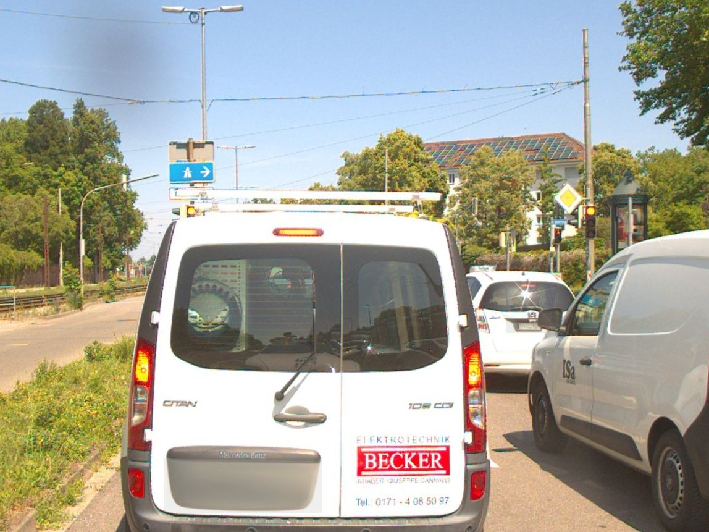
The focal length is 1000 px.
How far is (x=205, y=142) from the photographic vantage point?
28370 mm

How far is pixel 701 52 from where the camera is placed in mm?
40077

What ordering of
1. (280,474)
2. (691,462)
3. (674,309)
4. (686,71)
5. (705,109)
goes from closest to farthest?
(280,474) < (691,462) < (674,309) < (686,71) < (705,109)

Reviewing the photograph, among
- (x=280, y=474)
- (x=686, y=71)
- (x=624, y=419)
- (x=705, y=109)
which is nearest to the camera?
(x=280, y=474)

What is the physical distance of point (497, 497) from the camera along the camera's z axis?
4380mm

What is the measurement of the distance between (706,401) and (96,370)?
28.9 feet

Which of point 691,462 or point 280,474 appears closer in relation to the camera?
point 280,474

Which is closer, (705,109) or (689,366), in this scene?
(689,366)

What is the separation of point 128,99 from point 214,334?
2447cm

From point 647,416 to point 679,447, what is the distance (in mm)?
439

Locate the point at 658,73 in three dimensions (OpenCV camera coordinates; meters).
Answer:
(12.69, -7.69, 42.54)

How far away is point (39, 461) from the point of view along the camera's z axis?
6.69m

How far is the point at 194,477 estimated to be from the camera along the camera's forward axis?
167 inches

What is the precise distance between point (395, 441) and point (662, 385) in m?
2.59

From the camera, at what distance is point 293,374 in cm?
442

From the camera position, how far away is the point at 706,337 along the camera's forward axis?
19.0 feet

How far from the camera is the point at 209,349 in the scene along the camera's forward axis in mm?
4660

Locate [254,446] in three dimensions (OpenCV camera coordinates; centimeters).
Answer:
(-44, 76, 439)

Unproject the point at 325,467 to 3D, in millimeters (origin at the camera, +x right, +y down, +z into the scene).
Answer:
(-128, 844, 4380)

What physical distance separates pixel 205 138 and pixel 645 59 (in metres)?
20.7

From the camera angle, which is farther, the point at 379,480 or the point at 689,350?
the point at 689,350

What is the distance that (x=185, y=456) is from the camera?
4347mm

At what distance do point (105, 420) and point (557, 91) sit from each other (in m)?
36.5
